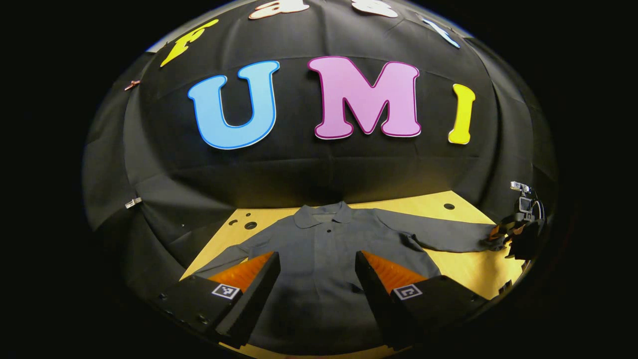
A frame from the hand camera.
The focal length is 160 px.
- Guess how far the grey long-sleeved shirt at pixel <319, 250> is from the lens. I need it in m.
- Approximately 0.412 m.
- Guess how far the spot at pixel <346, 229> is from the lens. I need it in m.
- Approximately 0.494 m.
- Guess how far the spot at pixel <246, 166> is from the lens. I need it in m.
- Approximately 0.504 m.
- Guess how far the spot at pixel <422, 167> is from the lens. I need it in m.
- Approximately 0.499 m.
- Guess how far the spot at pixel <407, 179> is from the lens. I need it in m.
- Approximately 0.535 m.
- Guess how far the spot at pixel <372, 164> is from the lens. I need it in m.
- Approximately 0.499 m.
